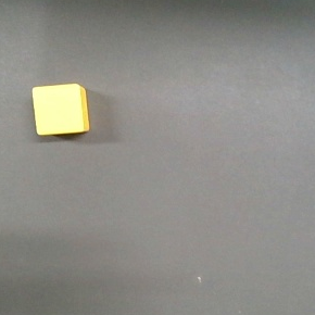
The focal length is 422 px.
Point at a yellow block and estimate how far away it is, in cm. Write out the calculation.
Location: (57, 108)
Edges: (59, 84), (63, 135)
Size in the image = √((63 - 59)² + (135 - 84)²) = 51 px
True size ≈ 5.3 cm
Distance from the camera = focal length × true size / size in the image = 422 × 5.3 / 51 = 43.9 cm
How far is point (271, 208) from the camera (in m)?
0.50
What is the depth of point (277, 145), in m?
0.49
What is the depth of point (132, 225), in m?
0.51
